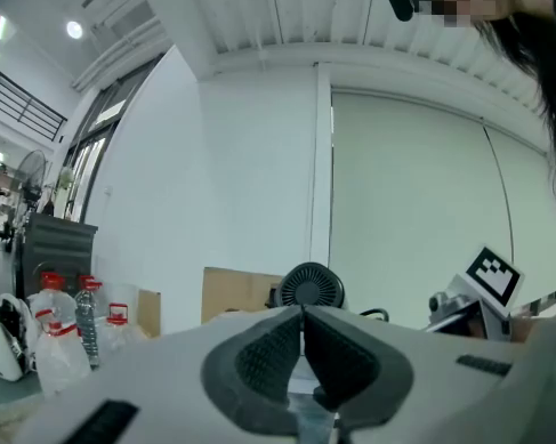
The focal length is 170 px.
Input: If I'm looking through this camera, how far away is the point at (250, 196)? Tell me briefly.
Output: 101 centimeters from the camera.
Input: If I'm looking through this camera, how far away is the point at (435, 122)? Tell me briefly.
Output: 102 centimeters from the camera.
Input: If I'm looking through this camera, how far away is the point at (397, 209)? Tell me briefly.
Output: 97 centimeters from the camera.
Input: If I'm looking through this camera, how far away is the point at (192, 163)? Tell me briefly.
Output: 115 centimeters from the camera.
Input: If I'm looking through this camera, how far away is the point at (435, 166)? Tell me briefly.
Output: 96 centimeters from the camera.
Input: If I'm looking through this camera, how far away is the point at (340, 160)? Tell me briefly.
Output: 111 centimeters from the camera.
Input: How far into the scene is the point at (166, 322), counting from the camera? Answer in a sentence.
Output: It's roughly 97 centimeters from the lens.
